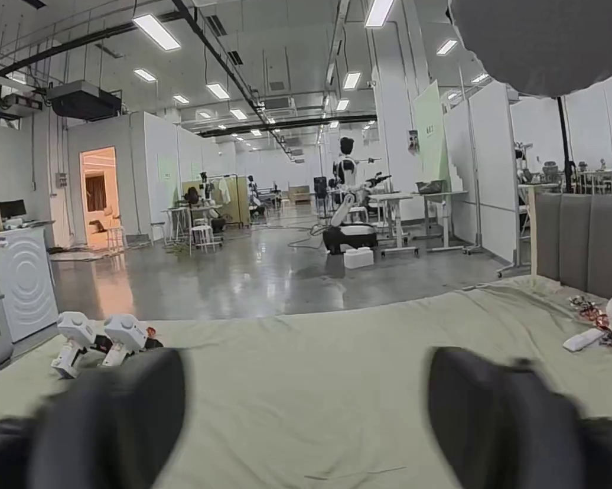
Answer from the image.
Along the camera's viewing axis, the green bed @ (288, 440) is 581 millimetres out.
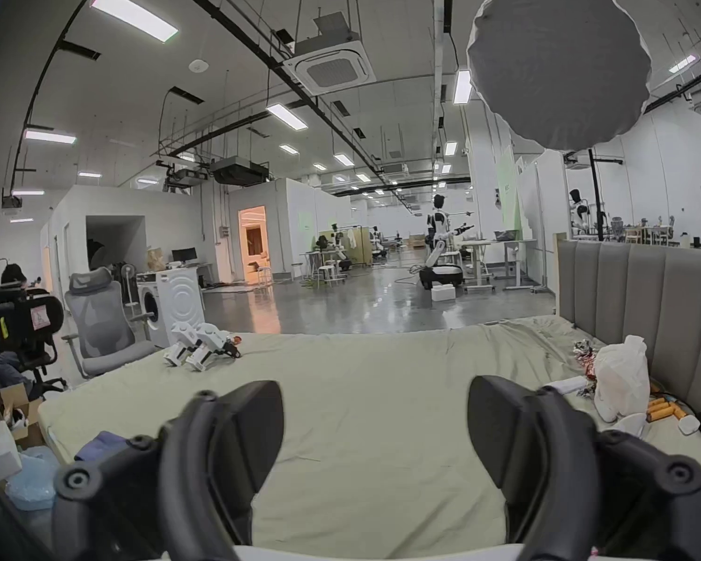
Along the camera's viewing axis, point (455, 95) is 3698 millimetres out.
